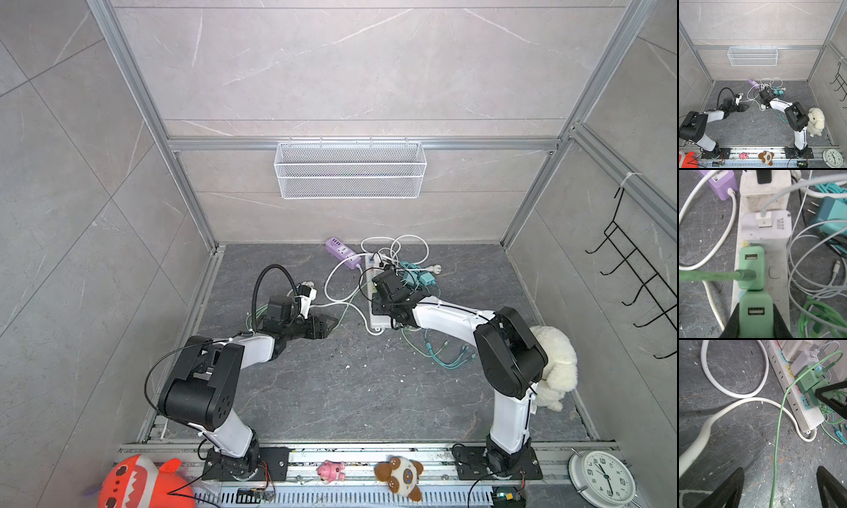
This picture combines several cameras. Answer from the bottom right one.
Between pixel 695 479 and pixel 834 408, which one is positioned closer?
pixel 695 479

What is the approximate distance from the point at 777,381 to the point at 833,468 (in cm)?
27.0

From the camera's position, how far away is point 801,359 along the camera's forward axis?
192 millimetres

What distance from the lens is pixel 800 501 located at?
167 mm

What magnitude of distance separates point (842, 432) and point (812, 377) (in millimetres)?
265

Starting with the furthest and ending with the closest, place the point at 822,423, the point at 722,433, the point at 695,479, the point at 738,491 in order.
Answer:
the point at 822,423, the point at 722,433, the point at 695,479, the point at 738,491

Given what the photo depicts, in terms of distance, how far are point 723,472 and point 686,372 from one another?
141 millimetres

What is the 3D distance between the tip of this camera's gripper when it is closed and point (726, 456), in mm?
81

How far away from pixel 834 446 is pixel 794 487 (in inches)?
7.94

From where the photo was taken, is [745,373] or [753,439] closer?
[753,439]

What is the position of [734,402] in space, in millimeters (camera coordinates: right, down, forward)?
(-46, -35, 171)

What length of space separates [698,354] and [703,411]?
92 millimetres

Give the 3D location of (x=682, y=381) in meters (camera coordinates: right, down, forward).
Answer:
(-0.106, -0.054, 0.148)

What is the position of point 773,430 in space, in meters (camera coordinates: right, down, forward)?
(0.022, 0.011, 0.187)

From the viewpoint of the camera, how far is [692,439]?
5.28 inches

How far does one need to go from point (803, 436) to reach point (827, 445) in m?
0.104

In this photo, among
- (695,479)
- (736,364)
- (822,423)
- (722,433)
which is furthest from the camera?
(822,423)

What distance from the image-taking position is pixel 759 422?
0.589 feet

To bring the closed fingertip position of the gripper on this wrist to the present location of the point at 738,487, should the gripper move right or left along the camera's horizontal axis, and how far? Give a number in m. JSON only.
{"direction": "left", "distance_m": 0.038}

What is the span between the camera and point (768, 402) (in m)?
0.196

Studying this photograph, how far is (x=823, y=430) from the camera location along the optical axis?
26.5 cm

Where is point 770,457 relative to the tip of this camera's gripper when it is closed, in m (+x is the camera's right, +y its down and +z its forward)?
(-0.003, 0.008, 0.074)

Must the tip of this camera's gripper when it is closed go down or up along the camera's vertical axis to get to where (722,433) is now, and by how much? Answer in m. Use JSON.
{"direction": "up", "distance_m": 0.035}

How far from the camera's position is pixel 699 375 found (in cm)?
16.0

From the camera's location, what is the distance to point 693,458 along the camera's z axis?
0.082 m

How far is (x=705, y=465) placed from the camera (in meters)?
0.132

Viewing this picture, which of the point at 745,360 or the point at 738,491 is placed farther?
the point at 745,360
